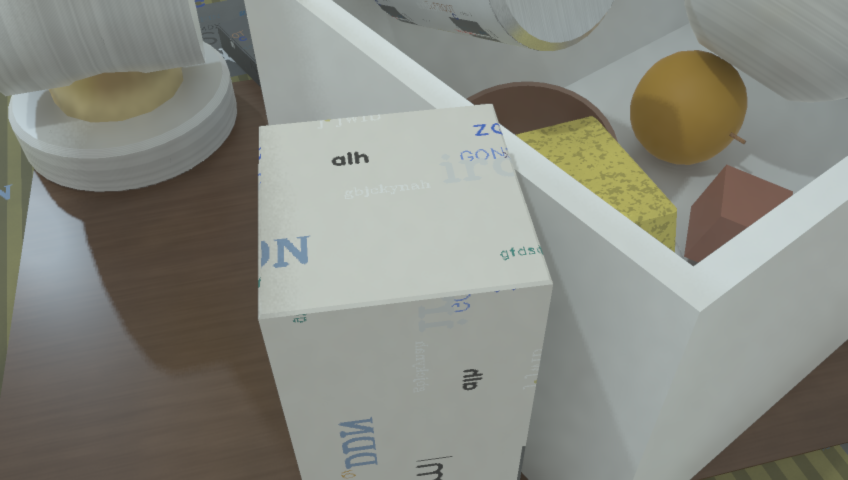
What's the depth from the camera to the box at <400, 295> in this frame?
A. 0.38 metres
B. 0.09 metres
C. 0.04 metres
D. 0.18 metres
D.
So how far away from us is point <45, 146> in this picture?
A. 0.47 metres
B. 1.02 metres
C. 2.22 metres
A.
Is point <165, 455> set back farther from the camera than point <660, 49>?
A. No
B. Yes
A.
